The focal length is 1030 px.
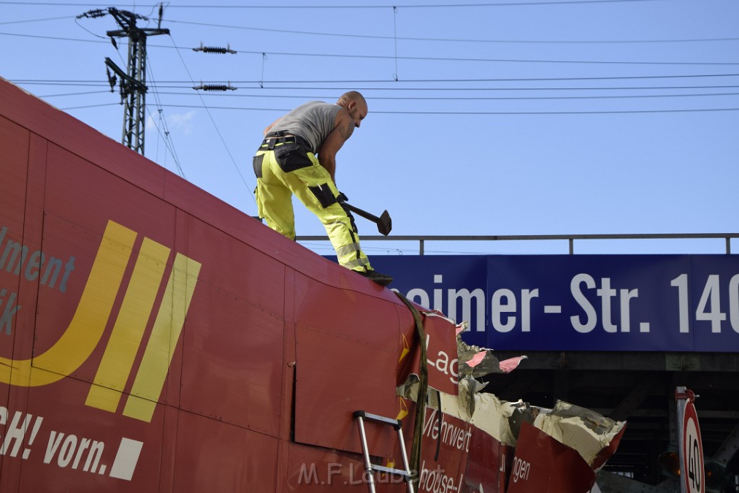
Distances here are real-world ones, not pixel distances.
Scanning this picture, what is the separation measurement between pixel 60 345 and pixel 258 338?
1.51m

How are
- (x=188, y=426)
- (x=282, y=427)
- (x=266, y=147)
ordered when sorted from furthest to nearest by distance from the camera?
1. (x=266, y=147)
2. (x=282, y=427)
3. (x=188, y=426)

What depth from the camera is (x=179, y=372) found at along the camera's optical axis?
182 inches

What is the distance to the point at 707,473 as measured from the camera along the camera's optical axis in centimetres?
1164

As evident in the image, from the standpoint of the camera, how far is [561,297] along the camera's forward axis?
43.9ft

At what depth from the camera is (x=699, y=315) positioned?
515 inches

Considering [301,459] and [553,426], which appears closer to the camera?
[301,459]

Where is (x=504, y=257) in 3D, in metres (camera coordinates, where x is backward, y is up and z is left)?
(-13.59, -0.15, -1.79)

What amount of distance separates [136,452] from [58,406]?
0.53 meters

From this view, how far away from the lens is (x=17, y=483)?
363cm

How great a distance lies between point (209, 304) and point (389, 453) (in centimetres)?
217

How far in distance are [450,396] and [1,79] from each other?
183 inches

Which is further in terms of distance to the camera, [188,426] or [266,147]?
[266,147]

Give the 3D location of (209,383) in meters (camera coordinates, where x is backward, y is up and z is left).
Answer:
(-4.82, -0.64, 0.75)

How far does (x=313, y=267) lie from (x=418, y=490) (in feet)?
6.01

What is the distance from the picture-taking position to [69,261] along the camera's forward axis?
157 inches

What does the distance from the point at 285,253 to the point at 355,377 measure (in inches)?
38.4

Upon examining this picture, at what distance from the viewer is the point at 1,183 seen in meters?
3.71

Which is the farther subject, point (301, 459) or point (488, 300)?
point (488, 300)

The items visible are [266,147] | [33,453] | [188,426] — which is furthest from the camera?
[266,147]

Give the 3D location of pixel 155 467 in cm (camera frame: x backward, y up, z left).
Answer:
(-438, -94, 92)

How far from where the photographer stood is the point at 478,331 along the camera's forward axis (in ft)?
44.2

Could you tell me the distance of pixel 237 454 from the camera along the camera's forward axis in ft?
16.4
